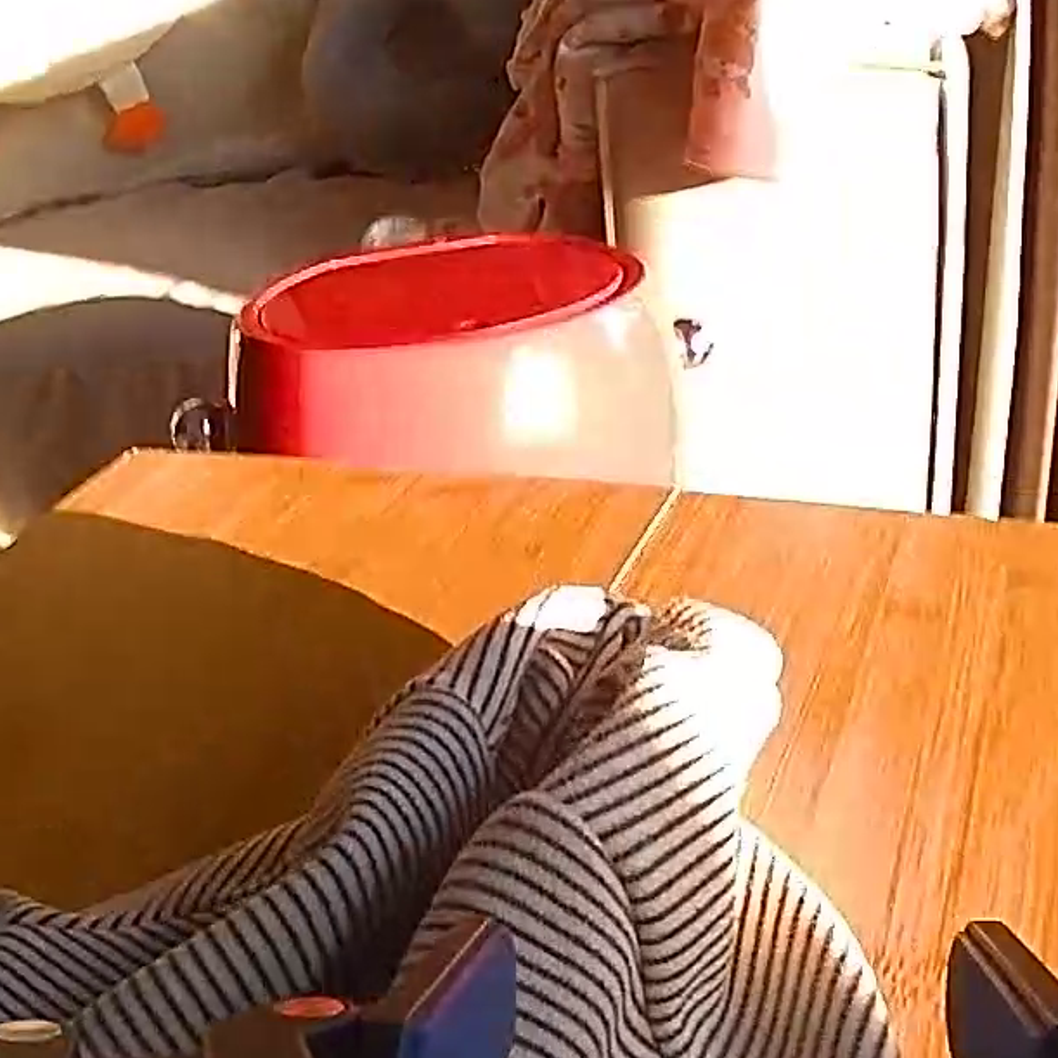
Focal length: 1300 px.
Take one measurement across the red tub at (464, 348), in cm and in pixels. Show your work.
Real size ≈ 22.4 cm
Edge pixels: (234, 339), (666, 362)
Size in pixels = √((666 − 234)² + (362 − 339)²) = 433 px
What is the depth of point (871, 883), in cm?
31.5
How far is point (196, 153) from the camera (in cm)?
147.0
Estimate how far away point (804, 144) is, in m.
0.789
